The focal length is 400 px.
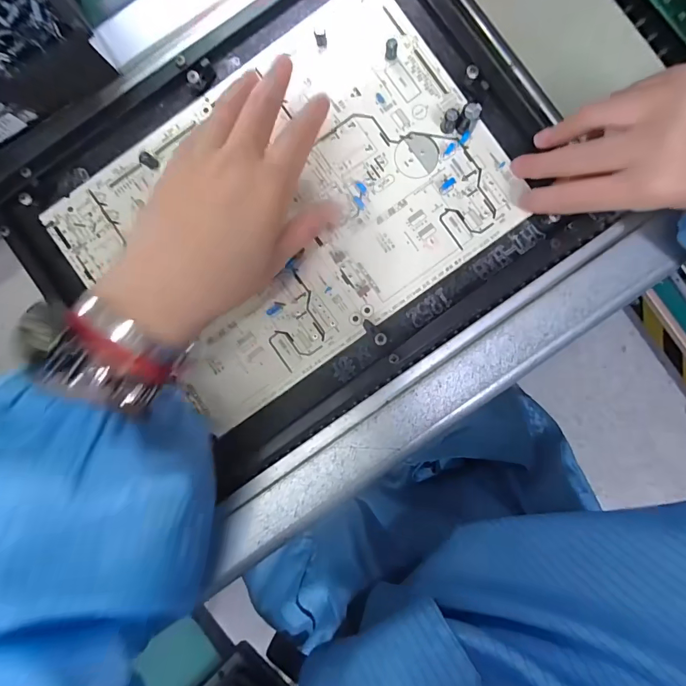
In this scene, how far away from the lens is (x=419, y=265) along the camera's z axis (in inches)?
10.62

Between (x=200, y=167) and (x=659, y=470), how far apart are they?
1.299 meters

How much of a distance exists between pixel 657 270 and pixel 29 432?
339 millimetres

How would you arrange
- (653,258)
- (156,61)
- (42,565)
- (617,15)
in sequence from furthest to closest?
(617,15)
(156,61)
(653,258)
(42,565)

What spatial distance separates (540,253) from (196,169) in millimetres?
218

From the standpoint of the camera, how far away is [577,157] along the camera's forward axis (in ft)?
0.707

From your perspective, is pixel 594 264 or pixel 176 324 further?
pixel 594 264

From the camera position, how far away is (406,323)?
273 millimetres

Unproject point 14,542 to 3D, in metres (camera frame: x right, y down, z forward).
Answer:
(-0.112, 0.068, 0.148)

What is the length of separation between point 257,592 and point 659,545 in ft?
1.497

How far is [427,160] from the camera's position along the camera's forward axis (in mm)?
266

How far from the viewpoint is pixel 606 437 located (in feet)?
3.429

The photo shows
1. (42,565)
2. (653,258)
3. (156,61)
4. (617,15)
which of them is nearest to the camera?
(42,565)

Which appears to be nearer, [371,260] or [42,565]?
[42,565]

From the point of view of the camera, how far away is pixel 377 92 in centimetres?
26.6

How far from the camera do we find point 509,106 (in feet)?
0.829

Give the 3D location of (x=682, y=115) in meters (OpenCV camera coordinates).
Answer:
(0.160, -0.107, 0.176)

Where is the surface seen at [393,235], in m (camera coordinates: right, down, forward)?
(0.035, -0.074, 0.271)

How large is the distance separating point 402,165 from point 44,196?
24.9cm

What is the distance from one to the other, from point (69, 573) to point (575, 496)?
40.5 centimetres

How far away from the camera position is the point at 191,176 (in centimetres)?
18.8

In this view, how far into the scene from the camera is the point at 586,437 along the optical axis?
41.18 inches
